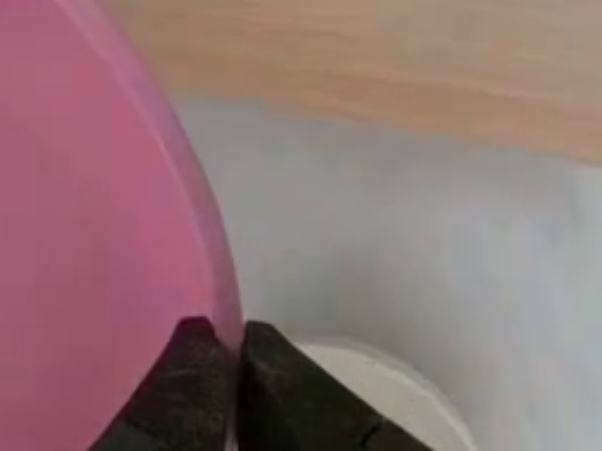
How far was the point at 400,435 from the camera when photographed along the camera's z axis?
0.073 meters

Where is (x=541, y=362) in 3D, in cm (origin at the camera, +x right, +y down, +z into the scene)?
(10.8, 6.4, 37.9)

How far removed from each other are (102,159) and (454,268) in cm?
28.7

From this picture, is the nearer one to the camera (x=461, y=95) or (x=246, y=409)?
(x=246, y=409)

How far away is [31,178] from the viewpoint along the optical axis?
0.397 ft

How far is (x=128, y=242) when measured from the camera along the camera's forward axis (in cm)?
11.8

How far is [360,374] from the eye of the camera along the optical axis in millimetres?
379

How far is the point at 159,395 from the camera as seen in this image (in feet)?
0.255

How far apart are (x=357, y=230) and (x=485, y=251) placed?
59 mm

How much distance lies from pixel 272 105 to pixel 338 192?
0.511 feet

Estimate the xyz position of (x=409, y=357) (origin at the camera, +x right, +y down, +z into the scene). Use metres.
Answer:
(0.051, 0.065, 0.392)

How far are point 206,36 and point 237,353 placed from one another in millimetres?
159

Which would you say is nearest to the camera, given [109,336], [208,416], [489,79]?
[208,416]

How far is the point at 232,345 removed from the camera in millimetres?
98

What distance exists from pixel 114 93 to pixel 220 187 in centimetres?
29.7

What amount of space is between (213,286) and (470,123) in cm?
14.0

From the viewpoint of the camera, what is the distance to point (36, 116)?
11.5 centimetres

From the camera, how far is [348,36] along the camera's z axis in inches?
8.93

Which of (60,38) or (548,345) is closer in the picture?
(60,38)

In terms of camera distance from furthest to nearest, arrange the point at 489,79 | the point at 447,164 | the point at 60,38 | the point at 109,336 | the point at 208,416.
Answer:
the point at 447,164
the point at 489,79
the point at 109,336
the point at 60,38
the point at 208,416

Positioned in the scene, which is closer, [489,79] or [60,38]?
[60,38]

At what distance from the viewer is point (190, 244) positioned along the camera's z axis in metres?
0.107

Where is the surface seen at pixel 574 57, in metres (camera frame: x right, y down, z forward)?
(0.070, -0.044, 0.216)
